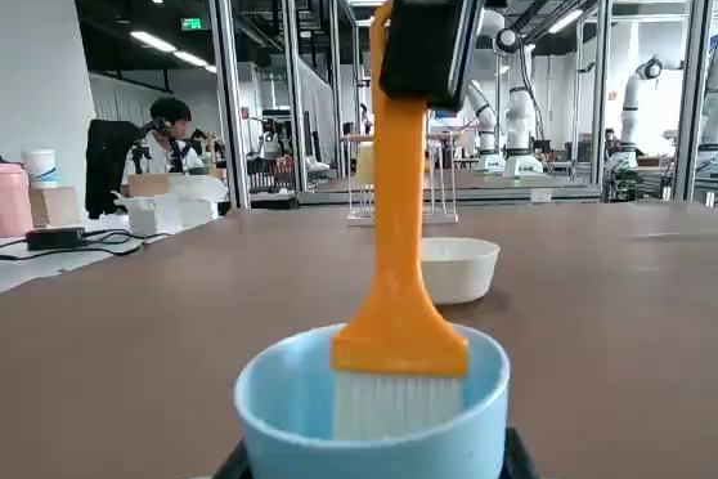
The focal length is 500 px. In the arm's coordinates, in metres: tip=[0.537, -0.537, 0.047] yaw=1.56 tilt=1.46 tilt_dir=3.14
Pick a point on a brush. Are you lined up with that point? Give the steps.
Brush: at (395, 290)
Going straight down, the gripper lands at: (387, 444)
Offset right in the image ≈ 0.006 m
Offset up in the image ≈ -0.014 m (measured in the arm's xy plane; from this camera angle, the point appears above the landing spot)
Image right, in the arm's axes = (cos(yaw), sin(yaw)) = (cos(1.56), sin(1.56)) = (0.011, 1.000)
Image up, in the arm's axes = (-sin(yaw), cos(yaw)) = (-1.000, 0.011)
Move = offset right * image right + offset up * image up = 0.006 * (0.011, 1.000) + (-0.014) * (-1.000, 0.011) = (0.014, 0.006) m
New position = tip + move = (0.537, -0.537) + (0.014, 0.006) = (0.551, -0.531) m
Distance to move = sqrt(0.014^2 + 0.006^2) = 0.015 m
Lined up (within 0.02 m)? 0.015 < 0.02, so yes
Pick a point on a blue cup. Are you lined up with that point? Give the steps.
Blue cup: at (372, 477)
Going straight down, the gripper lands at: (387, 444)
Offset right in the image ≈ 0.002 m
Offset up in the image ≈ -0.050 m
Image right, in the arm's axes = (cos(yaw), sin(yaw)) = (cos(1.56), sin(1.56)) = (0.011, 1.000)
Image up, in the arm's axes = (-sin(yaw), cos(yaw)) = (-1.000, 0.011)
Move = offset right * image right + offset up * image up = 0.002 * (0.011, 1.000) + (-0.050) * (-1.000, 0.011) = (0.050, 0.001) m
New position = tip + move = (0.537, -0.537) + (0.050, 0.001) = (0.587, -0.536) m
Distance to move = sqrt(0.050^2 + 0.001^2) = 0.050 m
Lined up (within 0.02 m)? 0.050 >= 0.02, so no
